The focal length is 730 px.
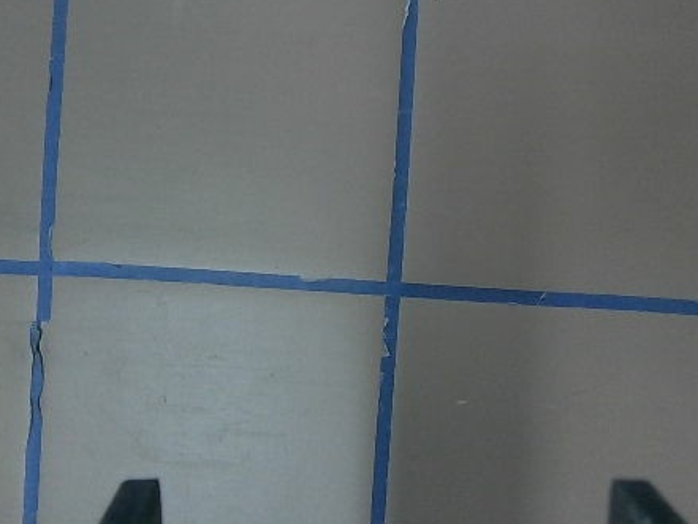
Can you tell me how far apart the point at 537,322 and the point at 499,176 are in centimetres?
10.3

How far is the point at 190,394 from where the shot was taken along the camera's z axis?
0.510 meters

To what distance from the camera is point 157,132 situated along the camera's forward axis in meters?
0.500

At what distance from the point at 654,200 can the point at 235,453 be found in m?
0.336

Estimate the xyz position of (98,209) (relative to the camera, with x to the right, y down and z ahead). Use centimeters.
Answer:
(-17.4, -3.6, 50.3)

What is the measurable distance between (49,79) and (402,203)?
0.260m

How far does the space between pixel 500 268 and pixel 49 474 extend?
34.5cm

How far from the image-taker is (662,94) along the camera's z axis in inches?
19.63

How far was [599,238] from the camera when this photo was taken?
1.654ft

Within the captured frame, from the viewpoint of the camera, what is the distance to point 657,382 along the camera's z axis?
51.0 cm

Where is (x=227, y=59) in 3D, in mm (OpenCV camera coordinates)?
(-84, -140, 497)

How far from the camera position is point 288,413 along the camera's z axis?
1.676 feet

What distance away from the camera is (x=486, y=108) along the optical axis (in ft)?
1.638

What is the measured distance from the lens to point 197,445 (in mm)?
512

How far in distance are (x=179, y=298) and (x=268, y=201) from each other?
9.1 centimetres

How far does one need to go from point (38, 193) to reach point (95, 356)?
12.1 cm

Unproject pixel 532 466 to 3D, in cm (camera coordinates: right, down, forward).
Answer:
(12.6, 14.0, 51.3)

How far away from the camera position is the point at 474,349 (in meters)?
0.508
